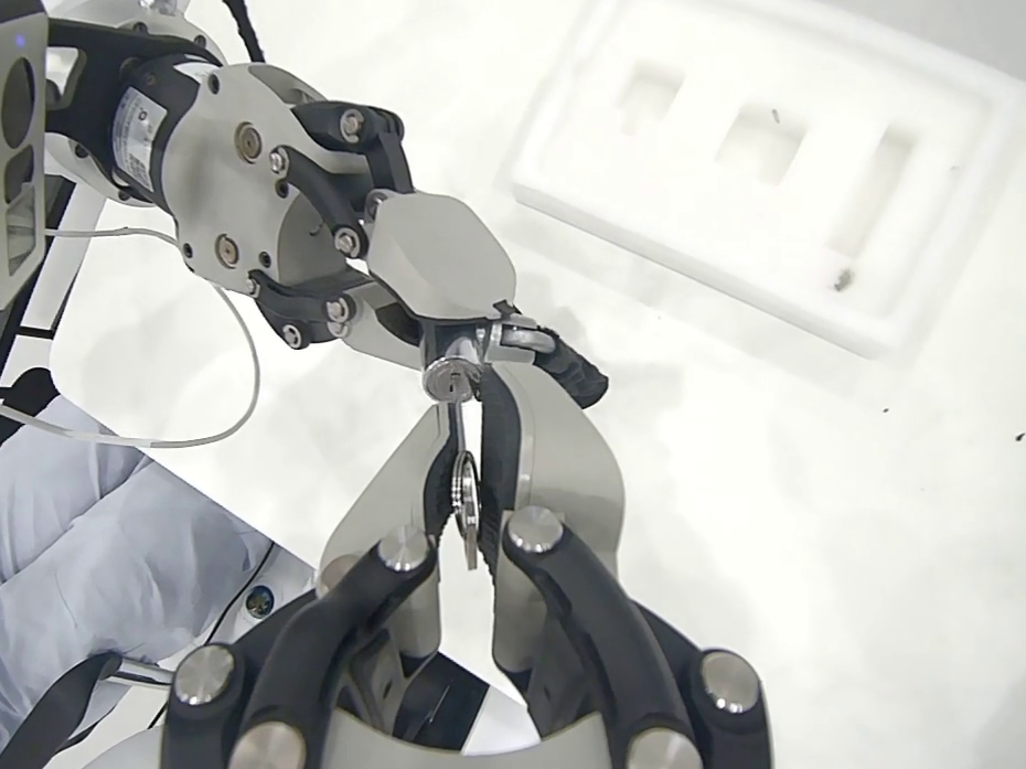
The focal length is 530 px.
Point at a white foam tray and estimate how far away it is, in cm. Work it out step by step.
Pixel: (794, 155)
Edge pixels: (563, 50), (969, 231)
Apparent size = √((969 − 563)² + (231 − 50)²) = 445 px
Physical size ≈ 32.3 cm
Distance from the camera = focal length × physical size / apparent size = 530 × 32.3 / 445 = 38.5 cm
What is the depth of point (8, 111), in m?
0.11
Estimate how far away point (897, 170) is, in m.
0.36
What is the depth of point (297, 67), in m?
0.51
